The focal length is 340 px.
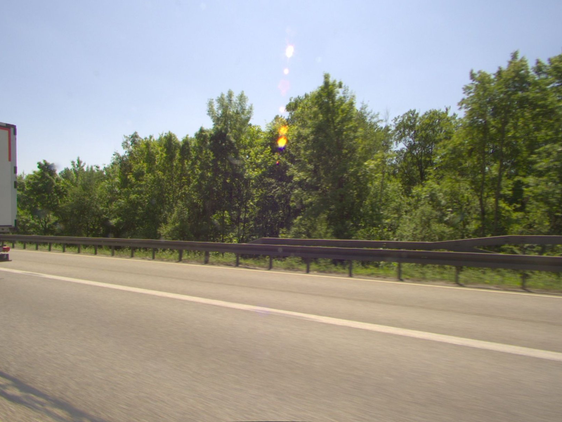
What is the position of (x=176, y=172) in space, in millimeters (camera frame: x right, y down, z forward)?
(-7712, -2700, 25098)

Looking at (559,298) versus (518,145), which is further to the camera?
(518,145)

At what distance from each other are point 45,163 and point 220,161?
66.0 ft

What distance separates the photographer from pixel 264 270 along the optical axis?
33.4ft

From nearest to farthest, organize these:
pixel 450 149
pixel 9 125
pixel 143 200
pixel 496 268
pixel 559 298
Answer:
pixel 559 298
pixel 496 268
pixel 9 125
pixel 450 149
pixel 143 200

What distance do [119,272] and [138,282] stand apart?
6.51 feet

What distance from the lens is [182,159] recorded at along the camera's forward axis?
2518 centimetres

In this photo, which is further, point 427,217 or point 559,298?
point 427,217

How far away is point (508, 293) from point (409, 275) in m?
2.94

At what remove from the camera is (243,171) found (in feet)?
83.4

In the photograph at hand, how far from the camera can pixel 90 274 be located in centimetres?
923

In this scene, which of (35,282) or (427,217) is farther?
(427,217)

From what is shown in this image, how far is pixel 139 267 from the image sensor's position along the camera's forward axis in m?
10.8

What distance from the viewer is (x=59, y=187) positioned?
32.9m

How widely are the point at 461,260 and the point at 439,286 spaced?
923 mm

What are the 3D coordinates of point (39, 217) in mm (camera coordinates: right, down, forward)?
(-25562, 655, 35516)

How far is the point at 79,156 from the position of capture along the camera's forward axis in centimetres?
2796

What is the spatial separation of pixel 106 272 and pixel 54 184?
2793 cm

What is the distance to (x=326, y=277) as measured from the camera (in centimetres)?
899

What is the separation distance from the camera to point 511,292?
729cm

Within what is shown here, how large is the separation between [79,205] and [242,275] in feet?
73.4

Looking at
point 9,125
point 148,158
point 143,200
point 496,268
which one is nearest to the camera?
point 496,268

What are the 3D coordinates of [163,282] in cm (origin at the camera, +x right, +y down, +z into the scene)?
(-284, 165, 816)
